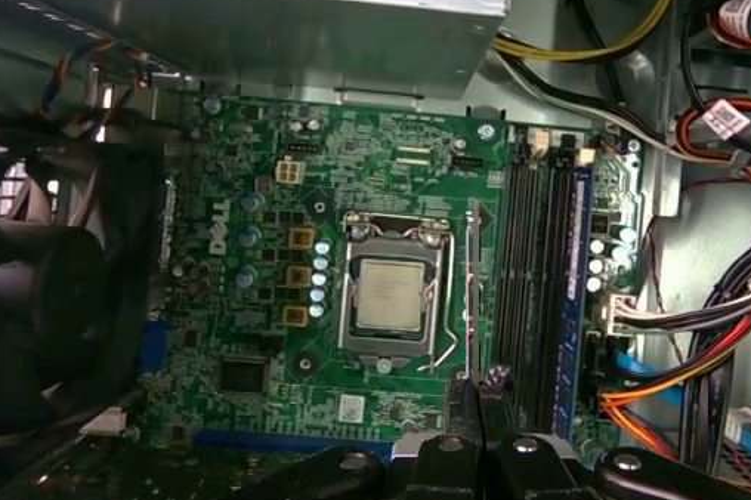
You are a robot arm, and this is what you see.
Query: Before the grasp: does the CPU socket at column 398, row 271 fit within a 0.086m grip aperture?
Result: Yes.
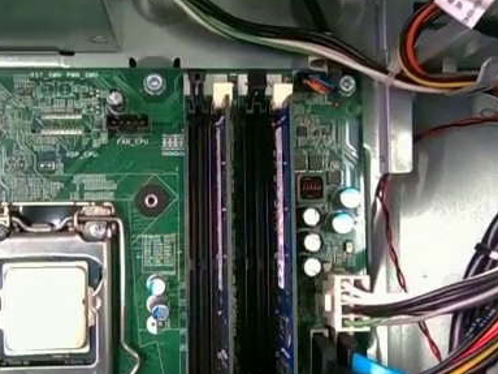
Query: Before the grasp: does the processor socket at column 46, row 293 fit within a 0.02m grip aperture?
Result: No.
